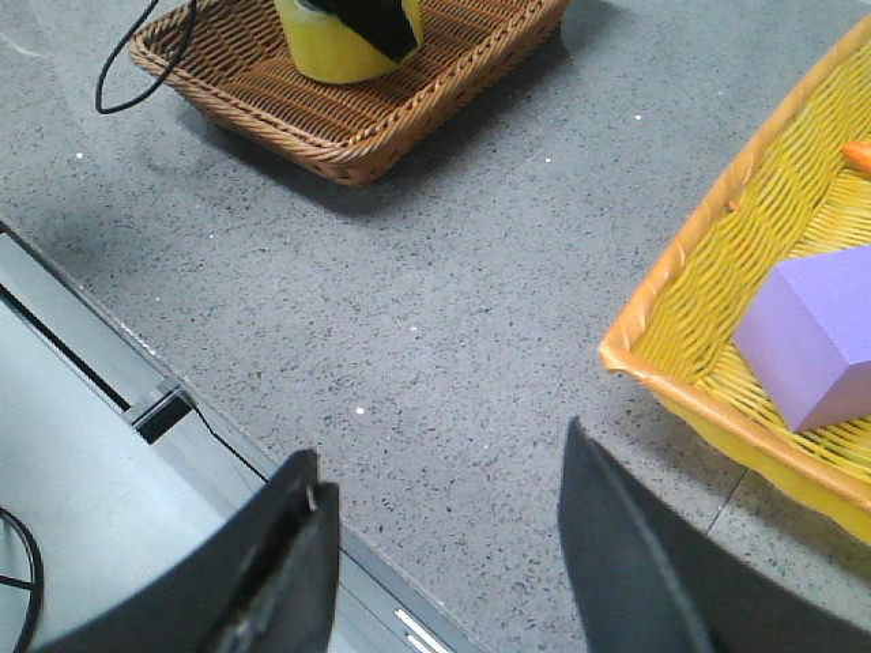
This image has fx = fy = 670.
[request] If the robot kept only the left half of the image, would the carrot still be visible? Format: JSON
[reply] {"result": "no"}
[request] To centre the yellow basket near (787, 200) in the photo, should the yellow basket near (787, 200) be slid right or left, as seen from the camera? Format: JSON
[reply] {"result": "left"}
